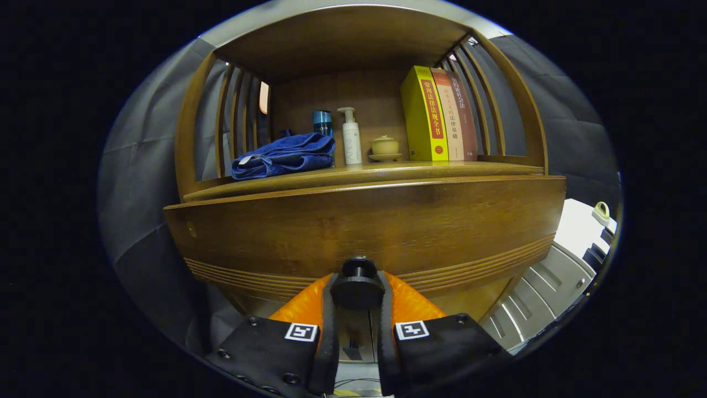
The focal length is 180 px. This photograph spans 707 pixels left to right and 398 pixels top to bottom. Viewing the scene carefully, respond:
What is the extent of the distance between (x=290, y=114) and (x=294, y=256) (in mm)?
532

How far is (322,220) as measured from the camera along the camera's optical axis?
0.167m

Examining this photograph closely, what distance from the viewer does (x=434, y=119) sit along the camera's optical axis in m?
0.317

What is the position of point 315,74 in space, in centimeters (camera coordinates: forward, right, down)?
(44.2, -14.8, -51.2)

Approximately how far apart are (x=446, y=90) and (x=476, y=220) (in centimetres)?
35.5

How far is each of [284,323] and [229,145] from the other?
1.361ft

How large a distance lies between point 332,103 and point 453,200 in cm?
51.0

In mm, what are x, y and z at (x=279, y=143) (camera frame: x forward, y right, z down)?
(293, -145, -132)

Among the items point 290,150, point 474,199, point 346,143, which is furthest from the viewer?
point 346,143

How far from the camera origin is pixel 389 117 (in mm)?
477

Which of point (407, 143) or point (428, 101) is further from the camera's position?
point (407, 143)

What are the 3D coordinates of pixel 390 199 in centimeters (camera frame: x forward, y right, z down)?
(16.0, 2.9, -0.7)

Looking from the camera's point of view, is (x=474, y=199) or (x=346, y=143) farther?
(x=346, y=143)

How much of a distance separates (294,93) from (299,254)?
592 millimetres

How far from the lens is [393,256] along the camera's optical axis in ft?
0.574

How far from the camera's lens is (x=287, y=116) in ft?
1.606

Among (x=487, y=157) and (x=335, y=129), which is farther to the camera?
(x=335, y=129)

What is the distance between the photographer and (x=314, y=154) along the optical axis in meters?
0.295

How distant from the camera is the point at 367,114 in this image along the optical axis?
479 mm

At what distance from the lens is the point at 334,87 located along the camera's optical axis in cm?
45.9

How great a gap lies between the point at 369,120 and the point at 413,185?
16.73 inches

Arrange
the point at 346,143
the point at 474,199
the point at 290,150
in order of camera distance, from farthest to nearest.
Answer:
the point at 346,143, the point at 290,150, the point at 474,199

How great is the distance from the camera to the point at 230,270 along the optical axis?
0.554 ft
